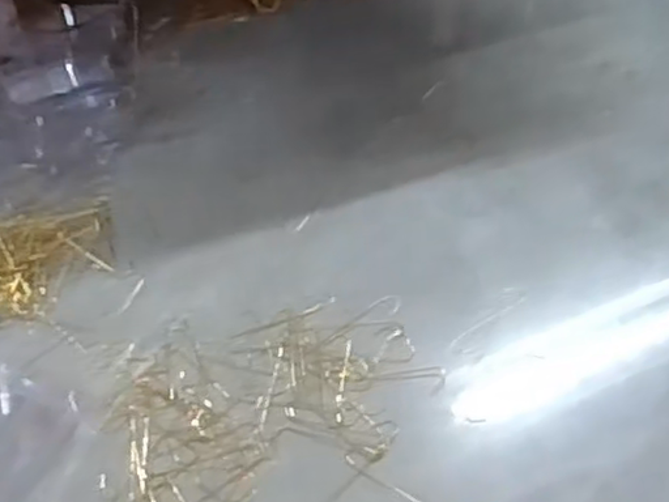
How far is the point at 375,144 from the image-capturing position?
2.013ft

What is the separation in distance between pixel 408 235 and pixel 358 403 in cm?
13.7

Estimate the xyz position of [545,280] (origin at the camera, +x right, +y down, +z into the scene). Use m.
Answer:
(0.141, 0.020, 0.513)

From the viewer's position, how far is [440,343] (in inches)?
19.08

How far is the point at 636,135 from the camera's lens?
0.604 metres

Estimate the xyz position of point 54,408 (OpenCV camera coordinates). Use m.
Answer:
(-0.154, 0.091, 0.483)

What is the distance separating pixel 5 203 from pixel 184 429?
219mm

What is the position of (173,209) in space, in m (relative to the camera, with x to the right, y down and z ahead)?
(-0.104, -0.026, 0.574)

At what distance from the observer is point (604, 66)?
653mm

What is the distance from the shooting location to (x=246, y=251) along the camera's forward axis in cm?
54.8

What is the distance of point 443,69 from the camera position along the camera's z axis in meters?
0.642

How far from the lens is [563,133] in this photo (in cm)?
60.6

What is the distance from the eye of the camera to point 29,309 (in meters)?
0.529

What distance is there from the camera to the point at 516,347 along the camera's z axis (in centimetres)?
47.8

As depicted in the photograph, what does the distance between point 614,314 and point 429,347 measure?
0.123 m

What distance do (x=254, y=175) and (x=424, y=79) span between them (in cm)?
15.8

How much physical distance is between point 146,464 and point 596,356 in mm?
265
